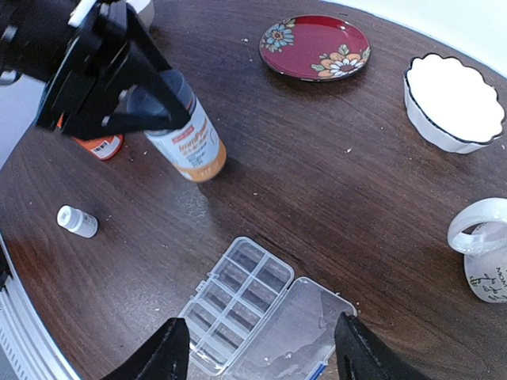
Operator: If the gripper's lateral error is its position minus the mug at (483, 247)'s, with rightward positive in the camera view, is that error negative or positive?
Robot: Negative.
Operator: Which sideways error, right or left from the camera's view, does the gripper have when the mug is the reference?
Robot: Left.
